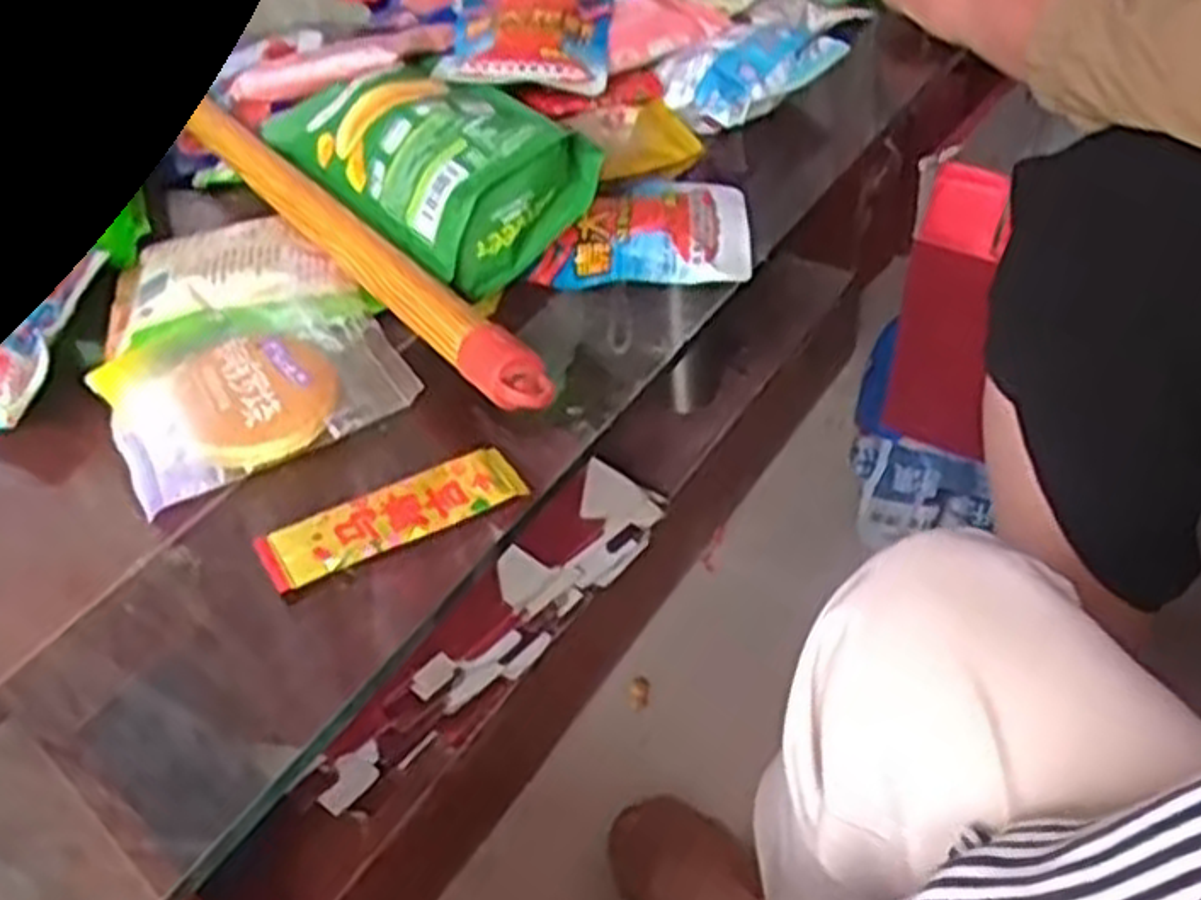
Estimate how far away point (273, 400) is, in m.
0.512
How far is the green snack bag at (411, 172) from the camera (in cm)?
60.1
